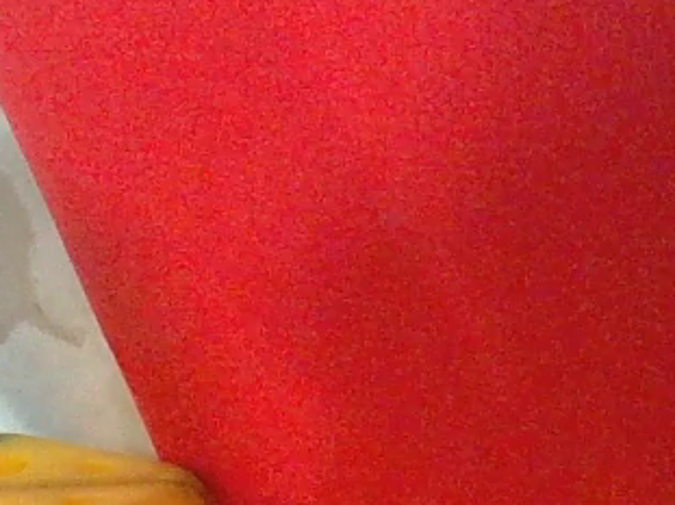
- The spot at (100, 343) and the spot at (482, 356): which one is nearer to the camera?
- The spot at (482, 356)
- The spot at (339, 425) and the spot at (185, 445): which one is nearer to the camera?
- The spot at (339, 425)
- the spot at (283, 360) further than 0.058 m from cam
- Yes
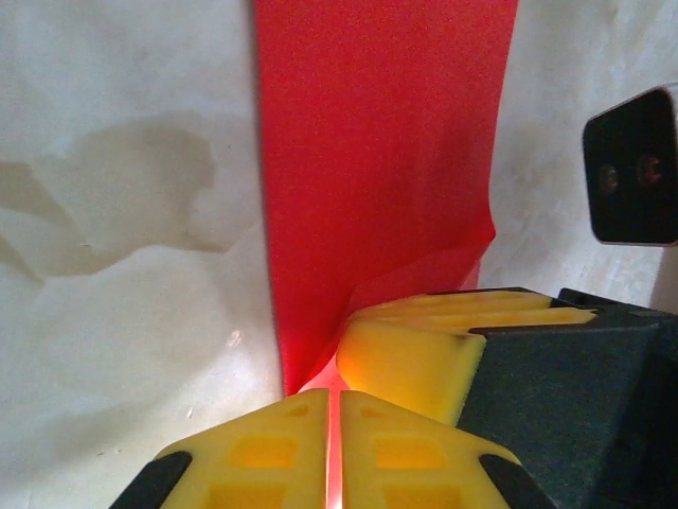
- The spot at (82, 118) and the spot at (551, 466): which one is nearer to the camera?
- The spot at (82, 118)
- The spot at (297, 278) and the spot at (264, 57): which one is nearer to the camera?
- The spot at (264, 57)
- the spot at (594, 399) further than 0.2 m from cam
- No
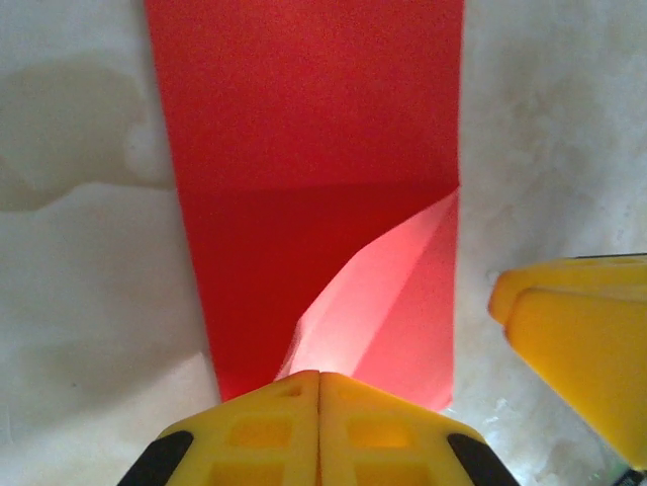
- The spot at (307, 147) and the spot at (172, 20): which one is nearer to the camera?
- The spot at (172, 20)
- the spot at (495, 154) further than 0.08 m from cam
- Yes
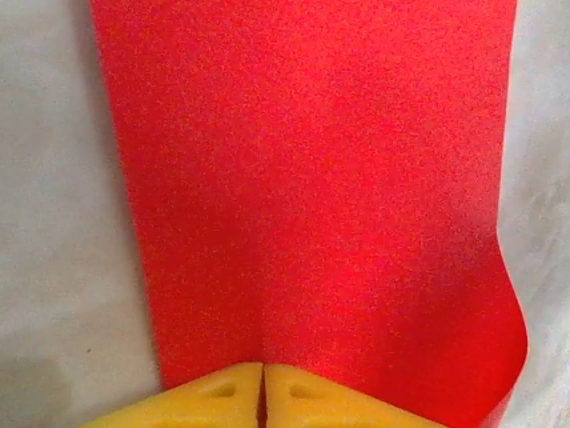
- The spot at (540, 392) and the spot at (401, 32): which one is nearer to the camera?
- The spot at (401, 32)
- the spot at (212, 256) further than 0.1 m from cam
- No
